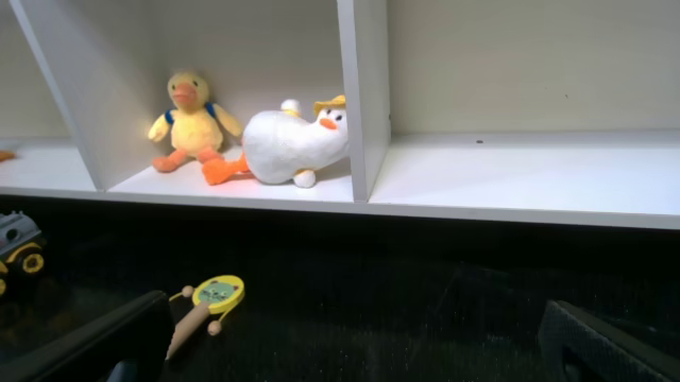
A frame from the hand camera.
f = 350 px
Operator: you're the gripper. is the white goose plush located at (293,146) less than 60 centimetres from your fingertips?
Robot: Yes.
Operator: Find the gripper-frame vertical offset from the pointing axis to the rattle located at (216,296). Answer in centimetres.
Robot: 17.4 centimetres down.
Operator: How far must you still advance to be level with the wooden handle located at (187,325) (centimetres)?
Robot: Approx. 13.8 centimetres.
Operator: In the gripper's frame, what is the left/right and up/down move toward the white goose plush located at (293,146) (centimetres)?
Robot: 4.8 centimetres to the left / 4.8 centimetres down.
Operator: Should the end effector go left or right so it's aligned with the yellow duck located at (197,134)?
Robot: Left.
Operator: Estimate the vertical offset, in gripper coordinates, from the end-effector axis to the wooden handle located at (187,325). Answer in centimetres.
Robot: 17.2 centimetres down.
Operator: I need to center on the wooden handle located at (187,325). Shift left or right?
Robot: Left.
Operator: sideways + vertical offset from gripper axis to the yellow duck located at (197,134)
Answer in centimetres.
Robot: 18.9 centimetres to the left / 7.1 centimetres down.
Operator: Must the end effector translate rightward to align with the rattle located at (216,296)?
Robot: No.
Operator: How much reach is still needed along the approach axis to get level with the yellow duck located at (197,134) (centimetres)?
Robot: Approx. 35.5 centimetres.
